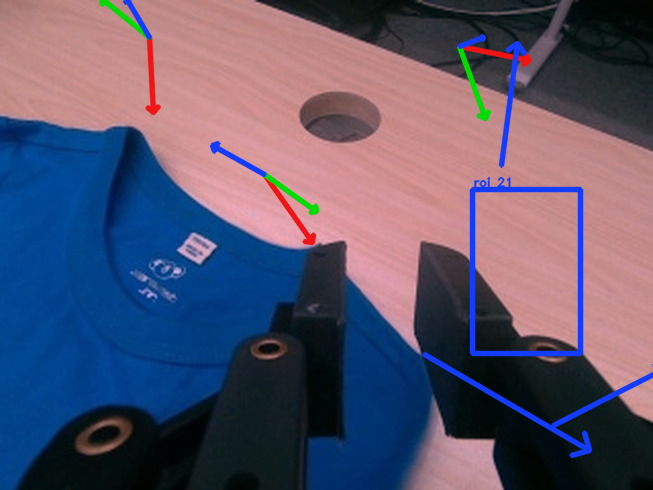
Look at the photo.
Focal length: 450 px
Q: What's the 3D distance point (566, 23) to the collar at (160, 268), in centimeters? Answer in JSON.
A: {"result_cm": 198.6}
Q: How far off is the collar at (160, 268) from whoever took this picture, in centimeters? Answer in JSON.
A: {"result_cm": 20.0}
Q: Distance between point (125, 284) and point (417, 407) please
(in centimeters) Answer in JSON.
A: {"result_cm": 13.3}
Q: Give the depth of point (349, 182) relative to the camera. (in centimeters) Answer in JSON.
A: {"result_cm": 23.8}
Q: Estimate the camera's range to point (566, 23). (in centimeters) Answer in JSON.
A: {"result_cm": 167.9}
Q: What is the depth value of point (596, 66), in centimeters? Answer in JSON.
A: {"result_cm": 157.4}
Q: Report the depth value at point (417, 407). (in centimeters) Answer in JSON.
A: {"result_cm": 16.7}
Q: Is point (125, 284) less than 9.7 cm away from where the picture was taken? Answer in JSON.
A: {"result": false}
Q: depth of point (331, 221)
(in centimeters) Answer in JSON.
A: {"result_cm": 22.2}
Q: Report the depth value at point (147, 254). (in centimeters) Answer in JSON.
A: {"result_cm": 20.5}
